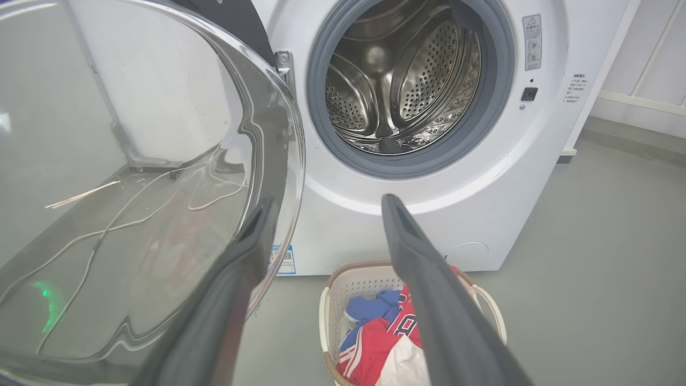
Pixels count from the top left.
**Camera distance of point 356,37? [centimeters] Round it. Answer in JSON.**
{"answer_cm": 72}

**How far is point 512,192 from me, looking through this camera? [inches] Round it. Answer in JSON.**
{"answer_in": 21}

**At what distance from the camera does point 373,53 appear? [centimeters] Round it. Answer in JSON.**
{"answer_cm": 76}

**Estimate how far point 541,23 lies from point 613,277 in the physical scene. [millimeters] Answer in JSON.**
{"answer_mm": 748}

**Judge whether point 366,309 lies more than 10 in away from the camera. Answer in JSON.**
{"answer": true}

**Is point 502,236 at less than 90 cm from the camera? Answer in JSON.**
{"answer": true}

